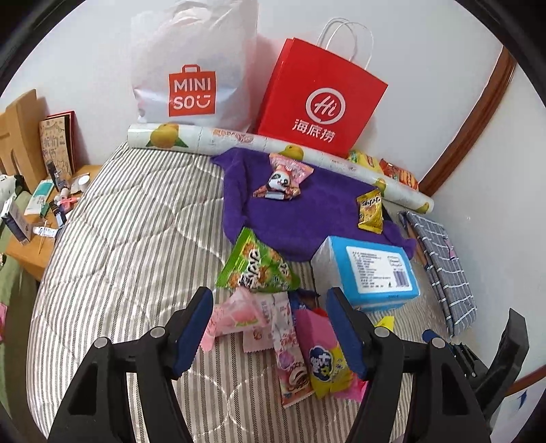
How far back from the lens is the spot at pixel <411, 189>? (in centimetres)
about 51.1 centimeters
Say how far the spot at pixel <271, 337> is from the spot at pixel <226, 330>. (in centimetres)
about 5.1 centimeters
Can you tell how far the spot at pixel <192, 244> is from the camera? (in centimetres)
about 25.5 centimeters
Estimate how far from the lens the spot at pixel <271, 337> is. (in centimetres)
about 19.9 centimeters
